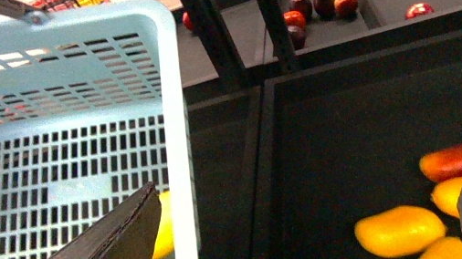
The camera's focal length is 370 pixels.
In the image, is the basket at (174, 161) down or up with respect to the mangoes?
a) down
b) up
b
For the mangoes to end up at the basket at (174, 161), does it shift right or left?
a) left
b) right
a
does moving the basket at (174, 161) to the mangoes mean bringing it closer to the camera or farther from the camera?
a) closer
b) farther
b
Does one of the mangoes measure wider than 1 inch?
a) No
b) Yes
b
